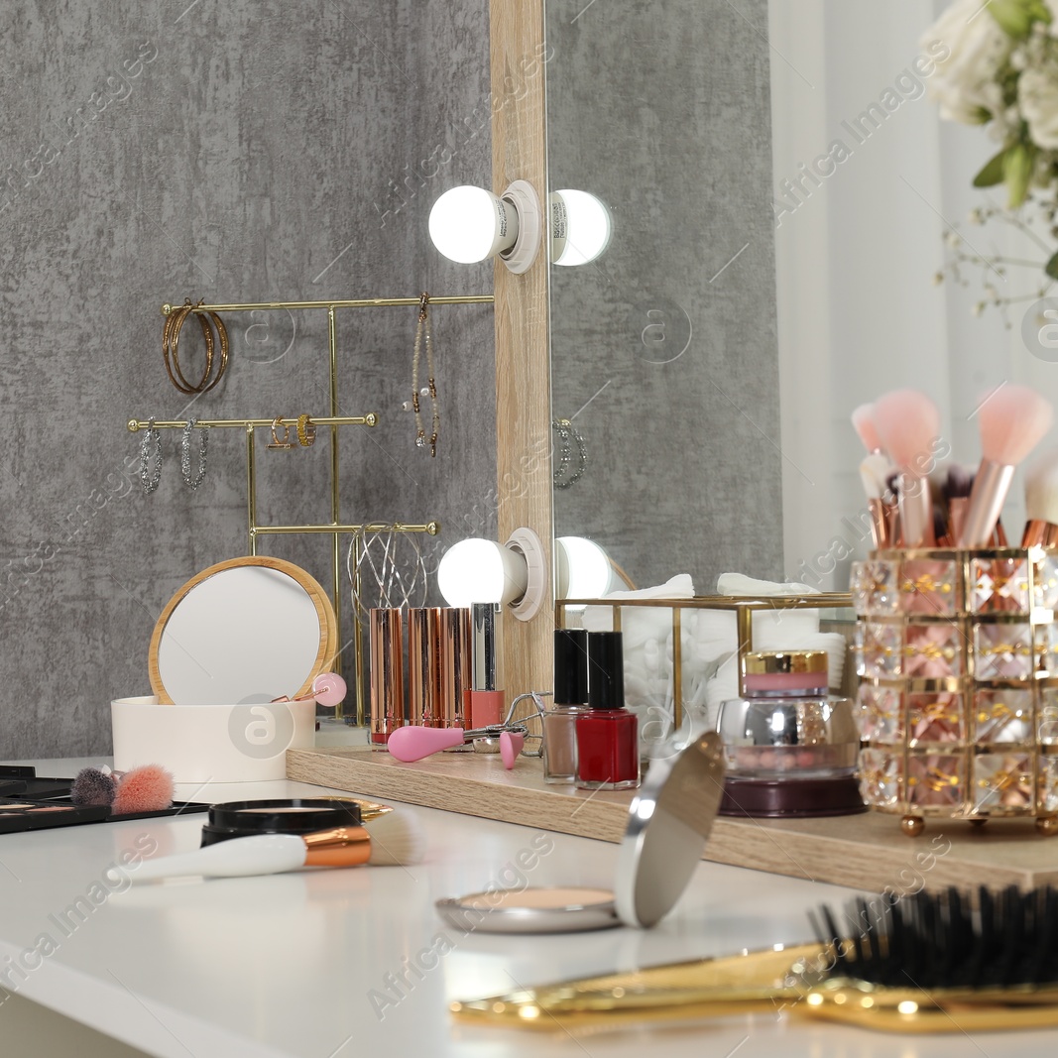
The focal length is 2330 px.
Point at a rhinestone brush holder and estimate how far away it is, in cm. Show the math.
Position in the image: (976, 684)
Opposite edges: (967, 550), (986, 820)
Size in pixels = sqrt((986 - 967)^2 + (820 - 550)^2) = 271 px
Actual size ≈ 10.5 cm
Depth = focal length * actual size / size in pixels = 2330 * 10.5 / 271 = 90.3 cm
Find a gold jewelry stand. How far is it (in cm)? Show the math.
Position in the image: (332, 449)
Opposite edges: (313, 303), (335, 716)
Size in pixels = sqrt((335 - 313)^2 + (716 - 303)^2) = 414 px
Actual size ≈ 28.6 cm
Depth = focal length * actual size / size in pixels = 2330 * 28.6 / 414 = 161.0 cm
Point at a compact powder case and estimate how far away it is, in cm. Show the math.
Position in the image: (640, 862)
Opposite edges: (468, 931), (722, 782)
Size in pixels = sqrt((722 - 468)^2 + (931 - 782)^2) = 294 px
Actual size ≈ 10.3 cm
Depth = focal length * actual size / size in pixels = 2330 * 10.3 / 294 = 81.6 cm
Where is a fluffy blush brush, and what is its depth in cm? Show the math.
Position in the image: (298, 851)
Opposite edges: (134, 876), (425, 838)
Size in pixels = sqrt((425 - 134)^2 + (876 - 838)^2) = 293 px
Actual size ≈ 12.1 cm
Depth = focal length * actual size / size in pixels = 2330 * 12.1 / 293 = 96.2 cm
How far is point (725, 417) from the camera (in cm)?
116.6
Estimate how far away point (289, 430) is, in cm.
164.0
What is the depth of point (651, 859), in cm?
80.7
